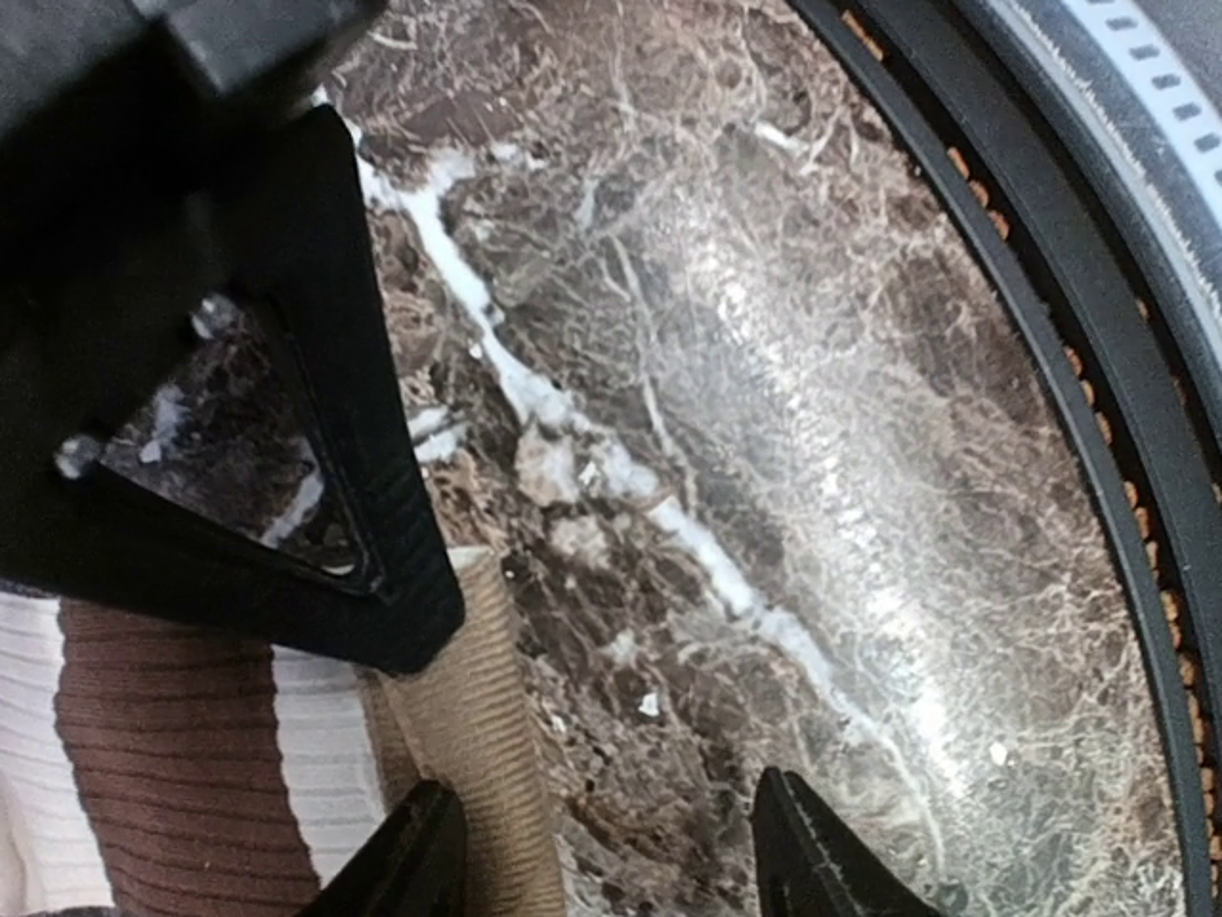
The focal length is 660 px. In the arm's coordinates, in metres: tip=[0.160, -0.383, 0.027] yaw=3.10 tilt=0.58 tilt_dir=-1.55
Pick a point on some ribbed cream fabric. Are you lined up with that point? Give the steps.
Ribbed cream fabric: pixel (464, 721)
Where the gripper would land: (613, 780)
Offset right in the image ≈ -0.025 m
Offset up in the image ≈ 0.012 m
Image right, in the arm's axes = (cos(yaw), sin(yaw)) = (cos(3.10), sin(3.10)) = (-0.999, 0.042)
Image up, in the arm's axes = (-sin(yaw), cos(yaw)) = (-0.042, -0.999)
Move = offset right * image right + offset up * image up = -0.025 * (-0.999, 0.042) + 0.012 * (-0.042, -0.999) = (0.024, -0.013) m
Target = tip + move = (0.160, -0.383) + (0.024, -0.013) = (0.184, -0.396) m
Length of the move = sqrt(0.024^2 + (-0.013)^2) = 0.027 m
Lined up (within 0.02 m)? 0.027 >= 0.02, so no
